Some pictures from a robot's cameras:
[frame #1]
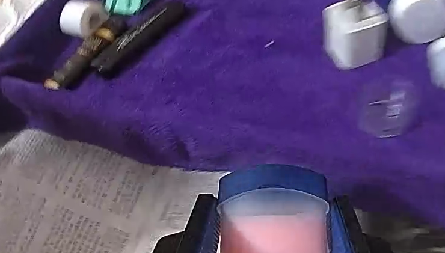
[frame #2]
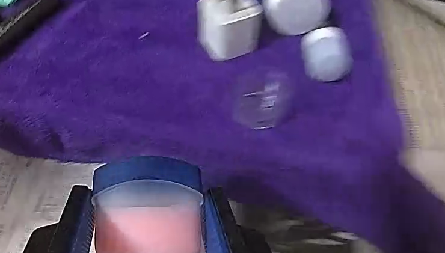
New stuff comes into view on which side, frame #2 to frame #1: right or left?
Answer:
left
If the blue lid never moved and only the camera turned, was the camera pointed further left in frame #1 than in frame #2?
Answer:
yes
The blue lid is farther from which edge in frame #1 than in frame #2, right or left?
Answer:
left
